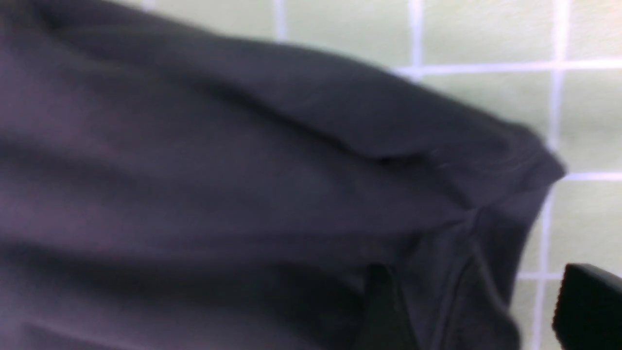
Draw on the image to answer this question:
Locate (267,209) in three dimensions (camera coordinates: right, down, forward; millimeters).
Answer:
(-19, 9, 156)

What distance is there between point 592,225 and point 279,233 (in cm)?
11.6

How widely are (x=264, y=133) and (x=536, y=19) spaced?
0.331ft

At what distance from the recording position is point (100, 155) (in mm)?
158

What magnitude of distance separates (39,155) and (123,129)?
33 millimetres

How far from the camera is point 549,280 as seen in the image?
0.560 ft

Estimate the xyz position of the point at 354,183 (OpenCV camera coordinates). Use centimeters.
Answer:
(1.2, 0.0, 15.6)

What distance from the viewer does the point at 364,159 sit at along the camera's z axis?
0.159 m

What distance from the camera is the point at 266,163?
155mm

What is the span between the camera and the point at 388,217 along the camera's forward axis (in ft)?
0.517

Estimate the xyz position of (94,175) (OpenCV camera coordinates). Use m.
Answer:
(-0.081, -0.003, 0.159)

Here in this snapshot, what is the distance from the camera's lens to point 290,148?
156mm

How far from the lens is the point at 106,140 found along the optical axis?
0.514 feet

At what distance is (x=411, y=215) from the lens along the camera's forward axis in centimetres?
15.8

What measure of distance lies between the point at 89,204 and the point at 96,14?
70 millimetres

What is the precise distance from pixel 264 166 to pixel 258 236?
2.6cm

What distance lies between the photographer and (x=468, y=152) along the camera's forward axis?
0.156 metres

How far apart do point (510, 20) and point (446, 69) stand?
0.027m
